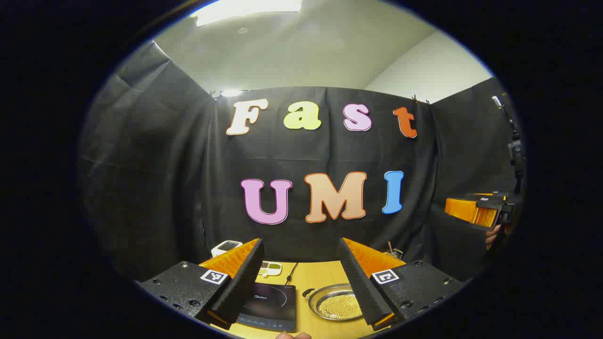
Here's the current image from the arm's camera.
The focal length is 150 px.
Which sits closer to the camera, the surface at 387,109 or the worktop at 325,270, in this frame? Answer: worktop at 325,270
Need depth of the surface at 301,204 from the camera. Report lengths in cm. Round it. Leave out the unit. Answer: 79
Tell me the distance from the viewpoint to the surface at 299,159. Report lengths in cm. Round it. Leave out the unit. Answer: 82
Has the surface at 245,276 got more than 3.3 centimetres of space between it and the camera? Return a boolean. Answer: true
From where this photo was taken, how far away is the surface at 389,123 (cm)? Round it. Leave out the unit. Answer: 82
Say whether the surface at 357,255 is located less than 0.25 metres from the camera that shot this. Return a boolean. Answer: true
